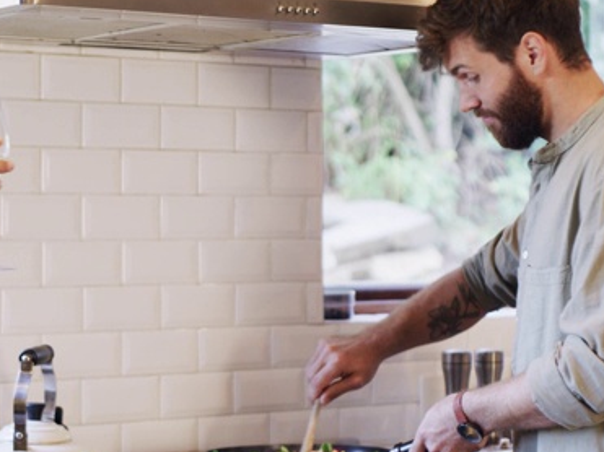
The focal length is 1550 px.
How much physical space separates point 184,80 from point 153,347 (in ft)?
2.10

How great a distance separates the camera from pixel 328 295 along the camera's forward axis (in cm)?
393

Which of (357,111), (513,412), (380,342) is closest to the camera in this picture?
(513,412)

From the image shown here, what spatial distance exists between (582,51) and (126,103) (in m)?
1.16

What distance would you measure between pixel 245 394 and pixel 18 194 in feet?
2.52

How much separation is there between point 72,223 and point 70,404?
416 mm

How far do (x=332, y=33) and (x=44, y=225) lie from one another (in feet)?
2.61

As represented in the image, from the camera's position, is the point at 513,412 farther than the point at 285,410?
No

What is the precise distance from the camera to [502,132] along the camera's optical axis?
9.53 feet

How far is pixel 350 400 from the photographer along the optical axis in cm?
394

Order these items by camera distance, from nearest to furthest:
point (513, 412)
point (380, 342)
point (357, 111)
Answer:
point (513, 412), point (380, 342), point (357, 111)

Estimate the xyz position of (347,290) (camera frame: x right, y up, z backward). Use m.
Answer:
(0.12, -0.17, -4.04)

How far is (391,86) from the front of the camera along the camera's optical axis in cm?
429

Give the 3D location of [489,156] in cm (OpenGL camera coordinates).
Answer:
(53, 20, -445)

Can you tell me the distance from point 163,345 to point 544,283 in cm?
119

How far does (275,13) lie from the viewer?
3.03m

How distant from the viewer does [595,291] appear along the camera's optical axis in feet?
8.54

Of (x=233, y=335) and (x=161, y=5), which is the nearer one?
(x=161, y=5)

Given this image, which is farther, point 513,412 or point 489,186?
point 489,186

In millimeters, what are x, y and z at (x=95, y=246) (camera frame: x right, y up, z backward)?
(-477, -47, -3553)

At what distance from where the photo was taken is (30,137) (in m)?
3.45

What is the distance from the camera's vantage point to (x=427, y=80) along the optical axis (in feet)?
14.2

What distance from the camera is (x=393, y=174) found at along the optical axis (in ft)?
14.1
